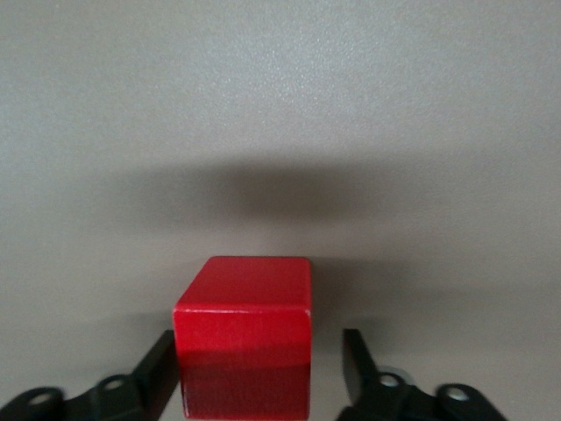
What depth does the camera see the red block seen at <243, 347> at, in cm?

approx. 12.1 centimeters

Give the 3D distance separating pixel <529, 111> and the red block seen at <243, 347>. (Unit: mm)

approx. 150 millimeters

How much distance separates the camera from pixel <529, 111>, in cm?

approx. 14.2 centimeters

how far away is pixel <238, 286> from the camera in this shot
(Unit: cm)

approx. 13.3 centimeters

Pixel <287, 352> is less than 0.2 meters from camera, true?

yes

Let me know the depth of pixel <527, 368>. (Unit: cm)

approx. 17.0 centimeters

